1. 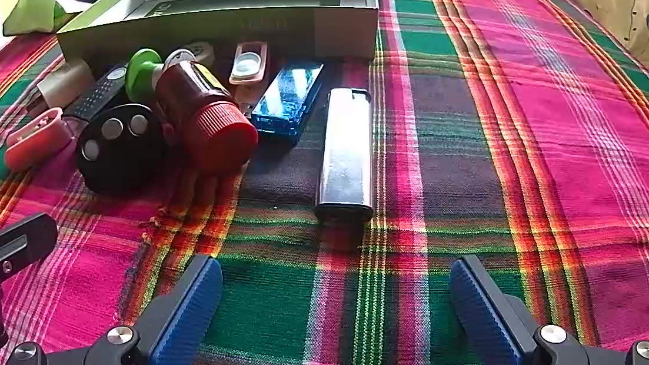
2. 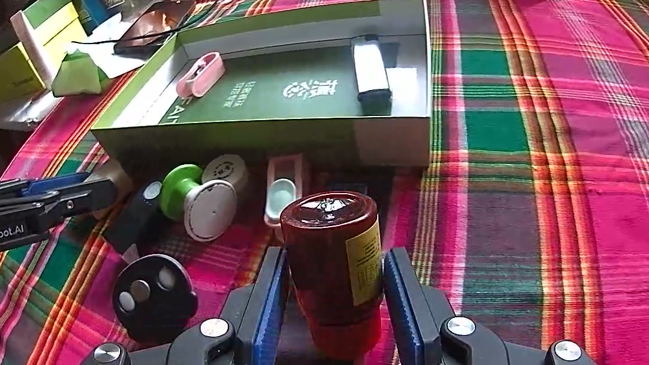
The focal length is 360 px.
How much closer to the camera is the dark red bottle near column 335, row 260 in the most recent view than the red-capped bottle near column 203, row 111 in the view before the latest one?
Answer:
39 millimetres
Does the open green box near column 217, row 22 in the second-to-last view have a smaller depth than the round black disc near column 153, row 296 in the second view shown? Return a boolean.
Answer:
false
